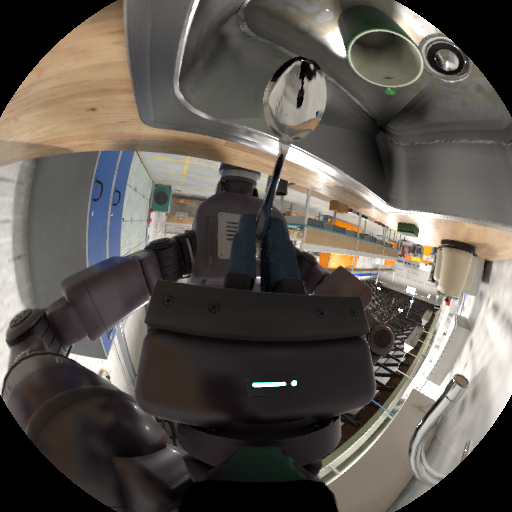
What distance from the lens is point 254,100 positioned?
142mm

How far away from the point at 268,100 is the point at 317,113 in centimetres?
2.4

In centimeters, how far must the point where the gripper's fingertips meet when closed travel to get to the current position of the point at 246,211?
39.4

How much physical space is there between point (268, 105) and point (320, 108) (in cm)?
2.5

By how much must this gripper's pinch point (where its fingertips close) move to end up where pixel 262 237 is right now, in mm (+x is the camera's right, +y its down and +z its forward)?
(3, 2, -2)

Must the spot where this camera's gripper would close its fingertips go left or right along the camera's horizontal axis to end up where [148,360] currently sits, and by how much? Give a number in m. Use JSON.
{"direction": "left", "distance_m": 0.037}

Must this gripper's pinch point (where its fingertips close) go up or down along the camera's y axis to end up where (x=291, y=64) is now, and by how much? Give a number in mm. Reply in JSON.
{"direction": "up", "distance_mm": 69}

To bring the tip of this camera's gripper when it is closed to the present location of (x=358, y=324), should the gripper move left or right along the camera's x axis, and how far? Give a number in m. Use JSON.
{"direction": "right", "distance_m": 0.044}

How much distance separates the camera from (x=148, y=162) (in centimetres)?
241.8

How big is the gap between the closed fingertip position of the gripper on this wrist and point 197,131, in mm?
143

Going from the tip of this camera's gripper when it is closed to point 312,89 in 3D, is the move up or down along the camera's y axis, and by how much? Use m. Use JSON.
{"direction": "up", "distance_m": 0.063}

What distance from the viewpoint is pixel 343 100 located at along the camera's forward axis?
18.8 centimetres

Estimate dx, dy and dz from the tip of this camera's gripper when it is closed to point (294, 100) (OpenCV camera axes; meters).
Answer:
(0.017, -0.060, -0.070)

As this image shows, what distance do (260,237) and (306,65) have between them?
113mm

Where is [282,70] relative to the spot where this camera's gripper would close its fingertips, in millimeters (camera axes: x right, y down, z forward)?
(10, -66, -85)

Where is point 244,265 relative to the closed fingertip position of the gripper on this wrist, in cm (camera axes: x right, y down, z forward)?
(-0.7, 2.0, -4.6)

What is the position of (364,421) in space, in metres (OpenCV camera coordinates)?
(2.437, 3.718, 2.111)

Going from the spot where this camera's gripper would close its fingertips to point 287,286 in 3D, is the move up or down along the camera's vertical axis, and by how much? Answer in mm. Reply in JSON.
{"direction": "down", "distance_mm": 30}

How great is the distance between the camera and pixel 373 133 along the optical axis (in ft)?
0.78

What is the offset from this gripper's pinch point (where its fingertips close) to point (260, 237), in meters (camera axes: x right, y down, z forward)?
(0.002, 0.002, -0.002)
